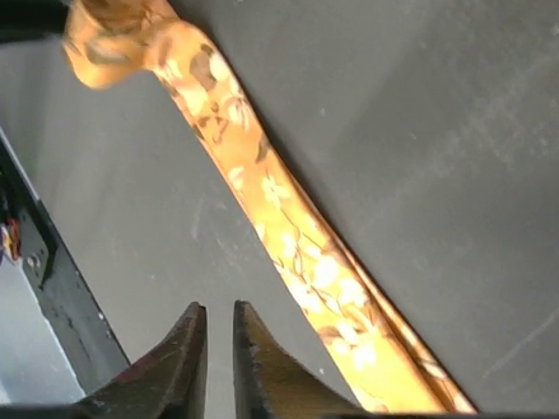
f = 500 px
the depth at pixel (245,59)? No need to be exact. 9 in
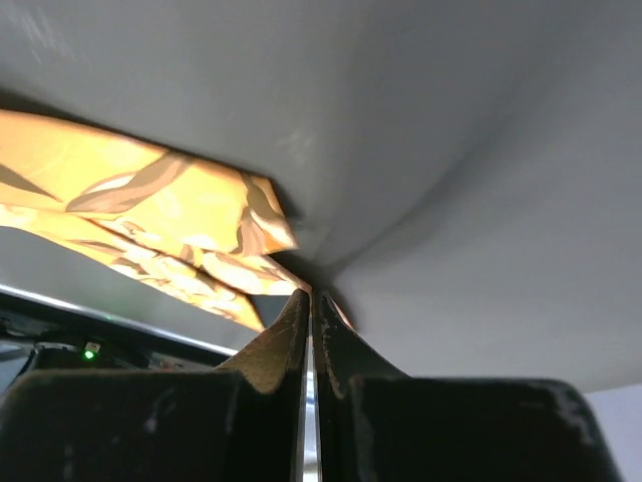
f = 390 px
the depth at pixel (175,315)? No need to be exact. 8 in
